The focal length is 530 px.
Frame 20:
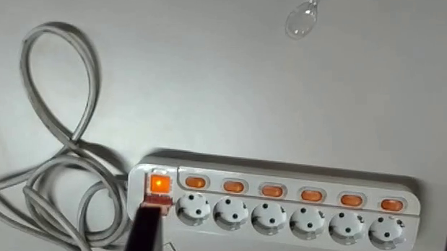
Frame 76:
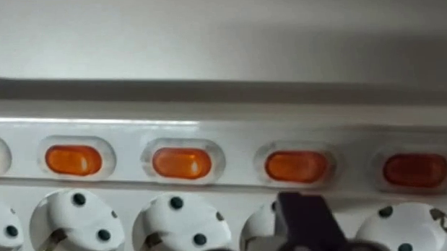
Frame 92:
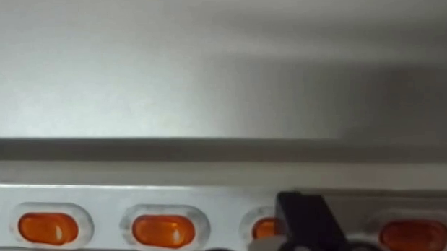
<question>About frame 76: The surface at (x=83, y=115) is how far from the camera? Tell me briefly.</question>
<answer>Approximately 20.4 cm.</answer>
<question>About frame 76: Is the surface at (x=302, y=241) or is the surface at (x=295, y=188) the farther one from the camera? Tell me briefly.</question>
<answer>It would be the surface at (x=295, y=188).</answer>
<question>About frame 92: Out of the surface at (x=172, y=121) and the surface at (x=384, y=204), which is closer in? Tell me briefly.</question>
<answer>The closer one is the surface at (x=384, y=204).</answer>
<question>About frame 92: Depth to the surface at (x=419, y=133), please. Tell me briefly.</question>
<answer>Somewhere near 20.5 cm.</answer>
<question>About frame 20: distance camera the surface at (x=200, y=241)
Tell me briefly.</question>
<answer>62.8 cm.</answer>
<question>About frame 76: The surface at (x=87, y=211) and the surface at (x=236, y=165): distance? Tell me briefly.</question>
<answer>Close to 7.1 cm.</answer>
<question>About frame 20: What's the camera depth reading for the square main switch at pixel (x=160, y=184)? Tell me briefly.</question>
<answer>The square main switch at pixel (x=160, y=184) sits about 58.2 cm away.</answer>
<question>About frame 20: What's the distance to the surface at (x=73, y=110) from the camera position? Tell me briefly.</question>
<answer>61.3 cm, roughly.</answer>
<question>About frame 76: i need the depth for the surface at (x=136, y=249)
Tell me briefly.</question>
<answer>The surface at (x=136, y=249) sits about 20.8 cm away.</answer>
